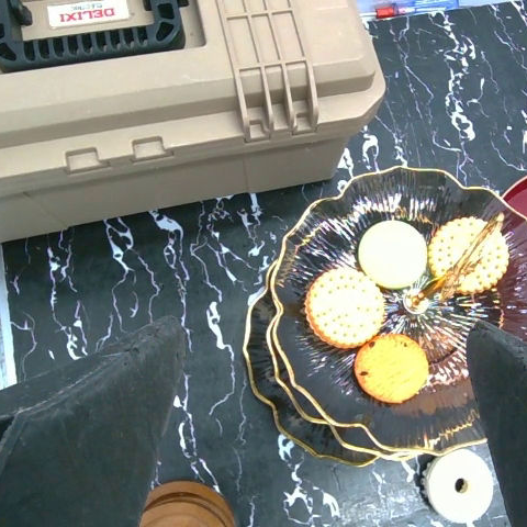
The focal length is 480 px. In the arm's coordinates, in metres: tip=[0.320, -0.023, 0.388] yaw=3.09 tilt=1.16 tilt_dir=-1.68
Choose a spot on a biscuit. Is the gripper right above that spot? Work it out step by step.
Biscuit: pixel (392, 365)
Spot straight below the gripper: (297, 360)
Offset right in the image ≈ 0.055 m
Offset up in the image ≈ -0.001 m
Image right, in the arm's axes = (cos(yaw), sin(yaw)) = (cos(3.09), sin(3.09)) = (-0.999, 0.052)
Image up, in the arm's axes = (-sin(yaw), cos(yaw)) = (-0.052, -0.999)
Move = offset right × image right + offset up × image up = 0.055 × (-0.999, 0.052) + (-0.001) × (-0.052, -0.999) = (-0.055, 0.004) m
Goal = tip + move = (0.320, -0.023) + (-0.055, 0.004) = (0.265, -0.019) m
Length of the move = √((-0.055)² + 0.004²) = 0.055 m
Lined up (within 0.02 m)? 0.055 ≥ 0.02, so no
